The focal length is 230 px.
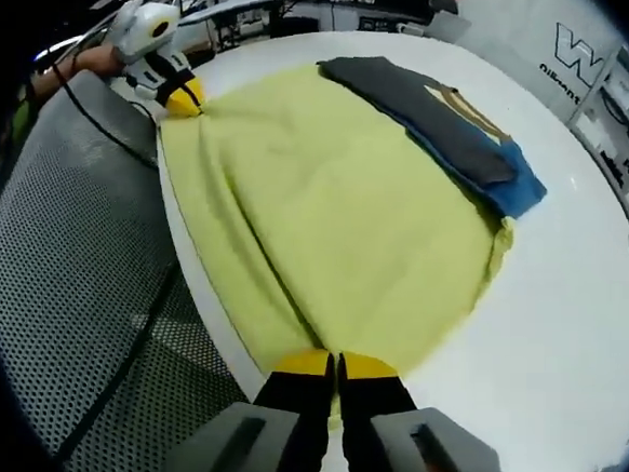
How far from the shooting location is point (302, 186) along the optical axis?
0.151 m

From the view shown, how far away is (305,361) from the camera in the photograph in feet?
0.311

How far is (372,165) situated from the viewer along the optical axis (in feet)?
0.525

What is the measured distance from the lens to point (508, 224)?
4.83 inches

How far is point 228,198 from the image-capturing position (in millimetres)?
149

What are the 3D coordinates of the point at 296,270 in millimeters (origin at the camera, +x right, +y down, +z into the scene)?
(-10, 19, 127)

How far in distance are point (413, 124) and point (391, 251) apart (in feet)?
0.425

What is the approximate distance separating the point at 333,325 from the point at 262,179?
10.6 cm

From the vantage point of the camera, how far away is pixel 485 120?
0.666 ft

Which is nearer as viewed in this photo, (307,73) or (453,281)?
(453,281)

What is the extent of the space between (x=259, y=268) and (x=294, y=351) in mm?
51

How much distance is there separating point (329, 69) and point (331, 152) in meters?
0.164

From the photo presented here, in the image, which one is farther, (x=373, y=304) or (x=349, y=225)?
(x=349, y=225)

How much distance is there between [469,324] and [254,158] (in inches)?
7.57

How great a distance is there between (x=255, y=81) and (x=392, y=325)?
303 mm

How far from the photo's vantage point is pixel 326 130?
178mm

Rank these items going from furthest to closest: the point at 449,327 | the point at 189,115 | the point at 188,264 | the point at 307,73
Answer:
the point at 307,73 > the point at 189,115 > the point at 188,264 > the point at 449,327

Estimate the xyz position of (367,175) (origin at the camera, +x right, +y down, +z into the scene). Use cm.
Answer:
(3.8, -4.4, 15.6)

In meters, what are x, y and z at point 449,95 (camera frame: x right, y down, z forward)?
(0.169, -0.187, 0.217)

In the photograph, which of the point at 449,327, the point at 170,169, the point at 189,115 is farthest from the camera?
the point at 189,115

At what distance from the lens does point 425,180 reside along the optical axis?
0.501 ft

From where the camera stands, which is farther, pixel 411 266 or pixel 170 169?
pixel 170 169

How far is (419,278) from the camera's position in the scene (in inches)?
4.90
